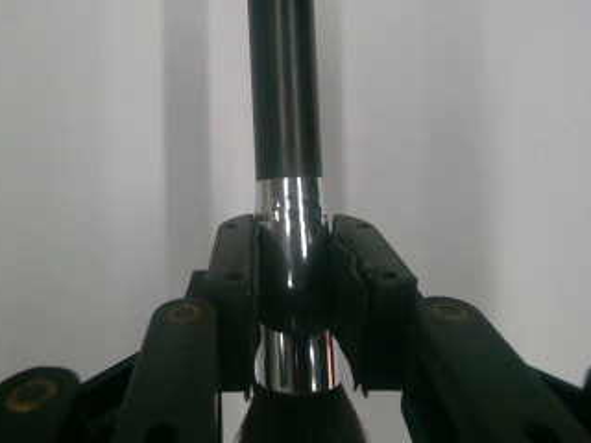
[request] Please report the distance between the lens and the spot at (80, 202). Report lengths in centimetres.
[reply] The distance from the camera to the spot at (80, 202) is 16.0 cm.
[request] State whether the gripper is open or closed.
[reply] Closed around an object
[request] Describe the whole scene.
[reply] Two black gripper jaws reach in from the bottom of the view and clamp the shiny metal collar of a brush. The brush's black handle points up and its dark bristles are at the bottom. Behind it is a plain, pale surface with soft, grey vertical bands.
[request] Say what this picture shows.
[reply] A black robotic gripper holds a brush with a black handle and a shiny silver collar against a pale background.
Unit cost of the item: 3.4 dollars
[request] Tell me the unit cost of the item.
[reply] The unit cost of the item is 3.4 dollars.
